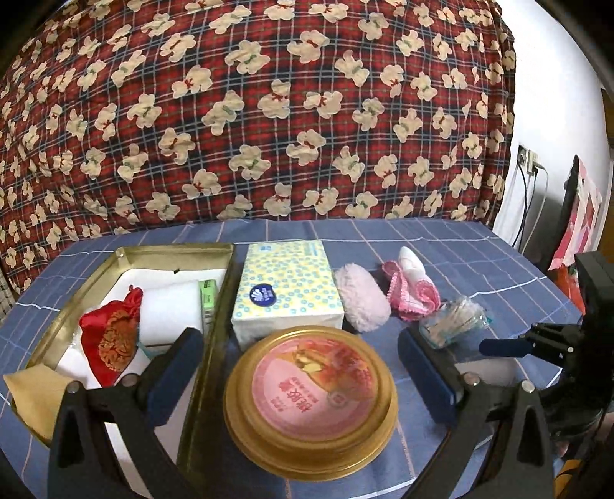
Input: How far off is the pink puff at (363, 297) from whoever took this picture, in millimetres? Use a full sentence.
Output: The pink puff at (363, 297) appears at a camera distance of 204 millimetres.
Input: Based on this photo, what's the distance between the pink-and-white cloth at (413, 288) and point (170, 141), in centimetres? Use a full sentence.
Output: The 3D distance between the pink-and-white cloth at (413, 288) and point (170, 141) comes to 45 centimetres.
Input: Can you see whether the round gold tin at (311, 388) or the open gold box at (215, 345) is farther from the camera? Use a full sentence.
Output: Between the open gold box at (215, 345) and the round gold tin at (311, 388), the one that lies farther from the camera is the open gold box.
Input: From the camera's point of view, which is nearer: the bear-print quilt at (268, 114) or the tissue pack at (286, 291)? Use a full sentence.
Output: Between the bear-print quilt at (268, 114) and the tissue pack at (286, 291), the one that comes first in depth is the tissue pack.
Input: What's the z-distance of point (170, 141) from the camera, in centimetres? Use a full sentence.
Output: Seen from the camera, point (170, 141) lies at a depth of 34 centimetres.
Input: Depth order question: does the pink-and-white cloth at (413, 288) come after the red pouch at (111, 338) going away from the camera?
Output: Yes
